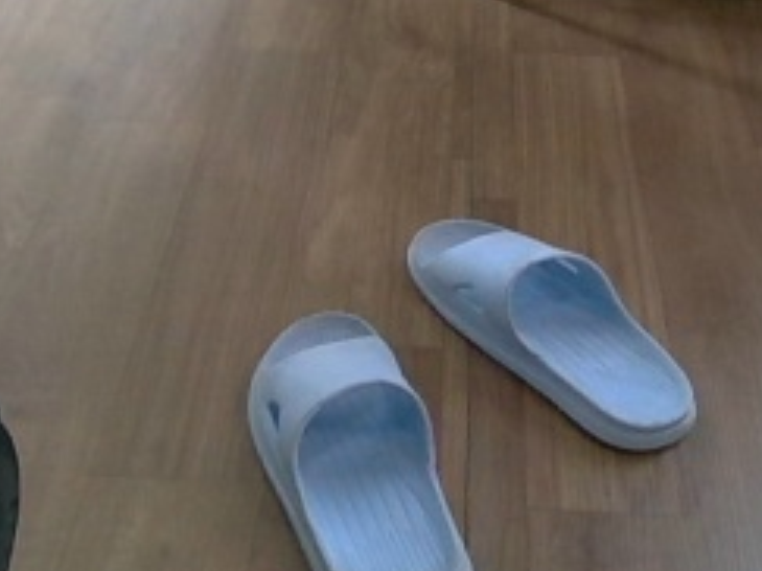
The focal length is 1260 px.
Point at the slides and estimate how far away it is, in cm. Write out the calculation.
Pixel: (362, 469)
Endpoints: (288, 514), (433, 447)
Size in the image = sqrt((433 - 288)^2 + (514 - 447)^2) = 160 px
Physical size ≈ 9.2 cm
Distance from the camera = focal length * physical size / size in the image = 1260 * 9.2 / 160 = 72.5 cm
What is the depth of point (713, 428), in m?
0.798
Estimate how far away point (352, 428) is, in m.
0.734
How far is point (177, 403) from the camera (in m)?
0.806
